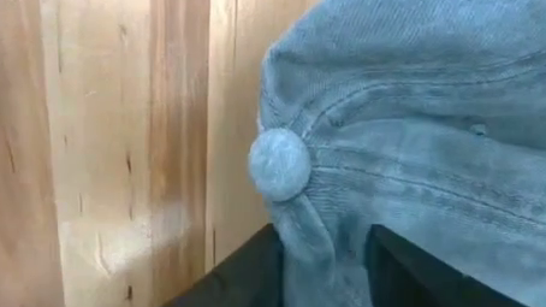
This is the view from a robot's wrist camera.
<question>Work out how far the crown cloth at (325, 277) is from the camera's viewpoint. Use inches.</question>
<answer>approximately 4.0 inches</answer>
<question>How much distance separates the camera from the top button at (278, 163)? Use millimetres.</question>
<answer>approximately 94 millimetres</answer>
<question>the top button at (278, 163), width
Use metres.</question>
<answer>approximately 0.015 metres</answer>
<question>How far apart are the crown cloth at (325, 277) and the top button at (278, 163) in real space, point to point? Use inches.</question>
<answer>approximately 1.3 inches</answer>
